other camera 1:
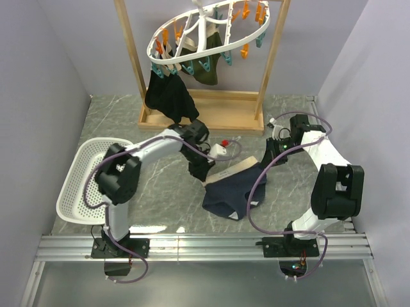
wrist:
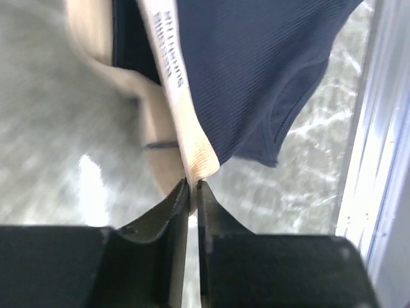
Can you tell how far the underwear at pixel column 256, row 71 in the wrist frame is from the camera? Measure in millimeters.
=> 162
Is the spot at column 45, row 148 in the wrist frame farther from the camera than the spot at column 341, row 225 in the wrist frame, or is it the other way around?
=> spot at column 341, row 225 in the wrist frame
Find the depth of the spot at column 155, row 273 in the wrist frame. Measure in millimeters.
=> 64
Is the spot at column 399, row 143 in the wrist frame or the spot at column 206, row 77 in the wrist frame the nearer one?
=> spot at column 206, row 77 in the wrist frame
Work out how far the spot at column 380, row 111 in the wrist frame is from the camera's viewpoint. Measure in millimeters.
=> 261
